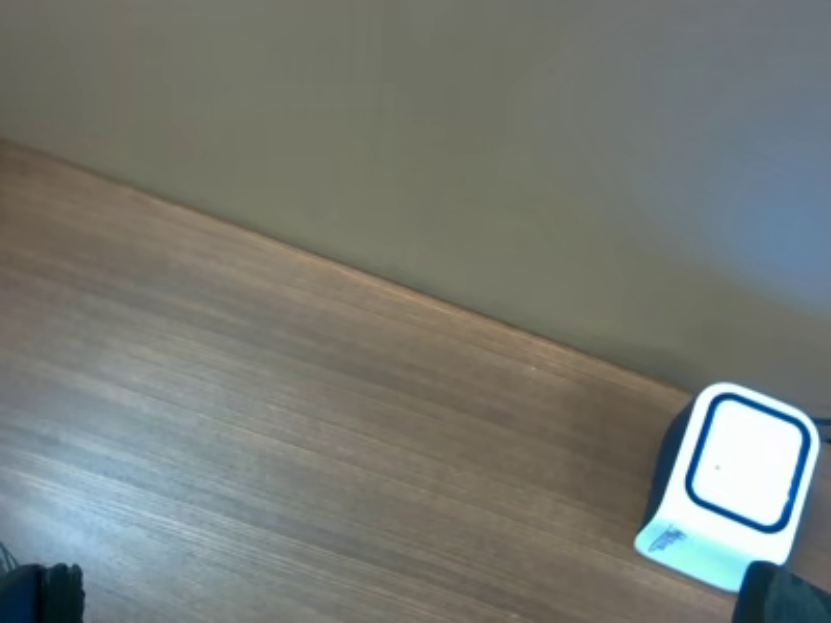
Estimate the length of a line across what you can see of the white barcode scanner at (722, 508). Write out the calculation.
True size ≈ 14.0 cm
Endpoints: (702, 581), (756, 393)
Size in pixels = sqrt((756 - 702)^2 + (581 - 393)^2) = 196 px
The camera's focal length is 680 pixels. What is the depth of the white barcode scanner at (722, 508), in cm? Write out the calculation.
Distance = focal length * true size / size in pixels = 680 * 14.0 / 196 = 48.6 cm
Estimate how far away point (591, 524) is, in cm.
50.8
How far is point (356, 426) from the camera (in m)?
0.53
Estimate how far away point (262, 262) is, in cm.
60.8
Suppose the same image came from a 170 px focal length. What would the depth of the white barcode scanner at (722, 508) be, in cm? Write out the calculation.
Distance = focal length * true size / size in pixels = 170 * 14.0 / 196 = 12.1 cm
